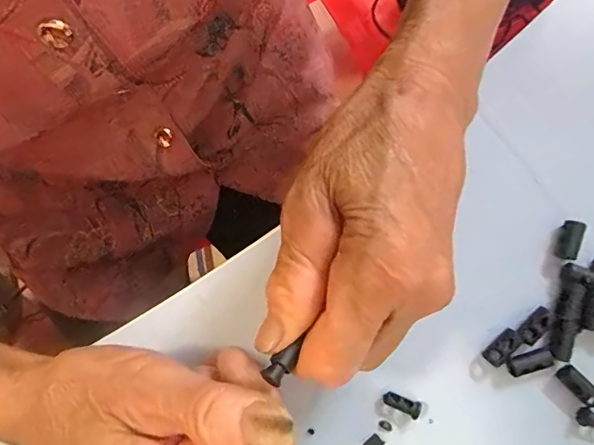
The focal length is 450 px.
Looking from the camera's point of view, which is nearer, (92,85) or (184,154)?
(92,85)

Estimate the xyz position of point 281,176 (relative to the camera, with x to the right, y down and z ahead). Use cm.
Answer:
(-1.4, -4.0, 39.0)

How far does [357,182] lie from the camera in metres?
0.153

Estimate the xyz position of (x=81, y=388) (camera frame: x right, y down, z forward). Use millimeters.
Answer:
(-78, 60, 158)

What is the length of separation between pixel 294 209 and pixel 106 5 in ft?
0.388

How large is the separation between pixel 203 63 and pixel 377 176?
184 mm

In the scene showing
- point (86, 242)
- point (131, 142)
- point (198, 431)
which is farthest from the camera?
point (86, 242)

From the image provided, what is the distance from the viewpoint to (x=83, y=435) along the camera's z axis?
5.98 inches

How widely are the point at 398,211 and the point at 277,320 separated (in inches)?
2.22

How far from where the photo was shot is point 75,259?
36.9 centimetres

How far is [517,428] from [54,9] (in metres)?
0.267

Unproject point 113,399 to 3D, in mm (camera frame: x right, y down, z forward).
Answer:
(-64, 62, 154)

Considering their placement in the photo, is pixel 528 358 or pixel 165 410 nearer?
pixel 165 410

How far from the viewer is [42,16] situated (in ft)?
0.536

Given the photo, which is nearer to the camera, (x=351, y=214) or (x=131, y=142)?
(x=351, y=214)

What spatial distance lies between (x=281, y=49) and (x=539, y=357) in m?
0.276

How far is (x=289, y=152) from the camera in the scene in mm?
390

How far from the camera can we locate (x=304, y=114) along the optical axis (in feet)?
1.280

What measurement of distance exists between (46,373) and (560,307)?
0.739ft

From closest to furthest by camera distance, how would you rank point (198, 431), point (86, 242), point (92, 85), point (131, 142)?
point (198, 431), point (92, 85), point (131, 142), point (86, 242)

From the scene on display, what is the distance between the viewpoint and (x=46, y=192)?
0.331m

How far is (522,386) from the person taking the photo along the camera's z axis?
22.1cm

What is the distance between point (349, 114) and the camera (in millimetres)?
171
